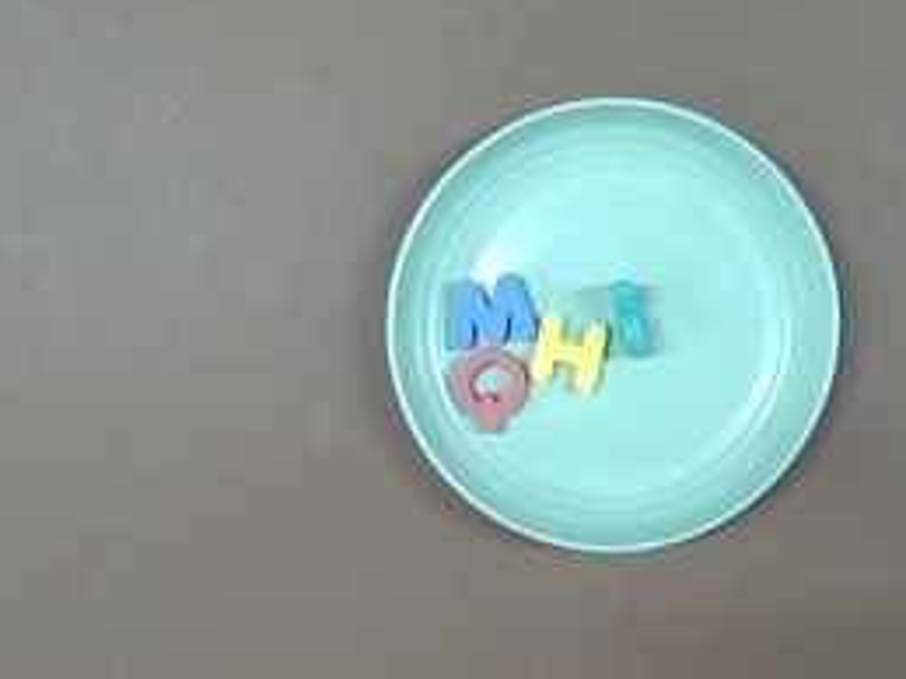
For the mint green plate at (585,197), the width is 7.9 inches.
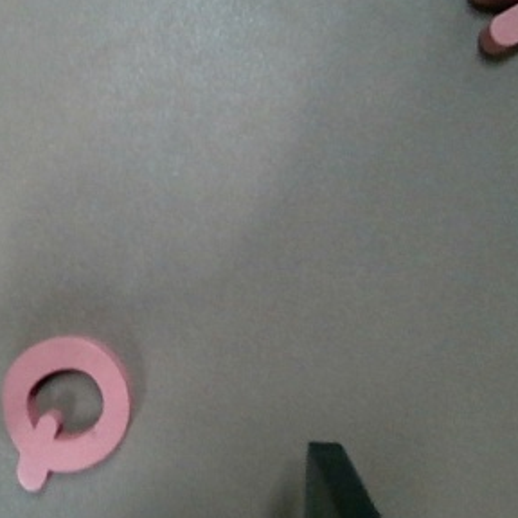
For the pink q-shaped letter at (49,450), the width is 1.2 inches.
